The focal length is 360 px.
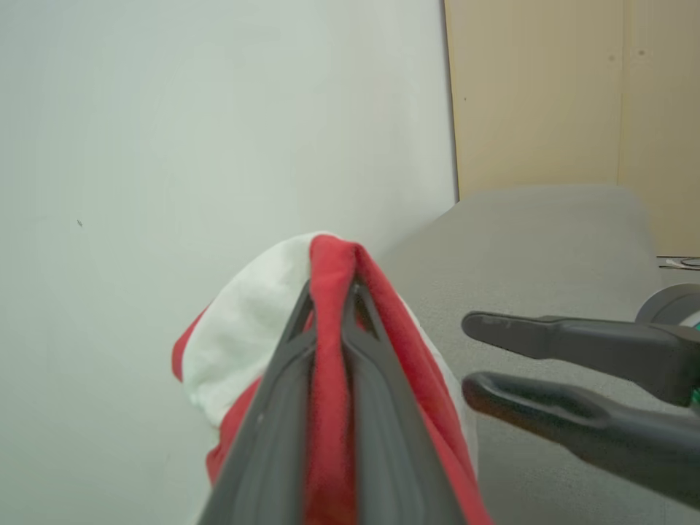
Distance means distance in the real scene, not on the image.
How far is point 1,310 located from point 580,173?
4.715 ft

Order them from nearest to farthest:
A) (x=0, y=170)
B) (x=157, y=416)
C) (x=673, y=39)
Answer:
(x=0, y=170)
(x=157, y=416)
(x=673, y=39)

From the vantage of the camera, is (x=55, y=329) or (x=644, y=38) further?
(x=644, y=38)

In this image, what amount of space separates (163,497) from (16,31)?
24.62 inches

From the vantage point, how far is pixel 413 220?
1.21m

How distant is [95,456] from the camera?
417mm

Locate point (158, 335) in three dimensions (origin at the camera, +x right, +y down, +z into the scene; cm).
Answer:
(-27.5, 10.6, 49.1)

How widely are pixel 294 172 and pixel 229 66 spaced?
0.22m

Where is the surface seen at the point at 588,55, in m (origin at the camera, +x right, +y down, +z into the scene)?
(0.702, -0.611, 1.086)

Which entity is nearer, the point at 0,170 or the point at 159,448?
the point at 0,170

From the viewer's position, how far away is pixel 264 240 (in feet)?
2.17

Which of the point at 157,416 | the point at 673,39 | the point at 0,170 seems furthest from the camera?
the point at 673,39

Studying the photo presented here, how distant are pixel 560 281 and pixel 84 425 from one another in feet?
2.40

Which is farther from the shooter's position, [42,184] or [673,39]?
[673,39]

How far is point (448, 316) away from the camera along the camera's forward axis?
0.56m

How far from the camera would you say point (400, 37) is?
106.6cm

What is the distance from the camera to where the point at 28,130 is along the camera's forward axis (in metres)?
0.36

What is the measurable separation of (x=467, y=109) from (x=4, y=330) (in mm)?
1294

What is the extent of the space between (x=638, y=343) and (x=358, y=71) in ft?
3.02

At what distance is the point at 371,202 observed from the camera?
98.3cm

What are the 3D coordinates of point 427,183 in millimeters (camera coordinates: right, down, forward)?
(269, -274, 1274)

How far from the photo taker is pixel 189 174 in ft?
1.75

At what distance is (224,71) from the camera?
1.895 feet
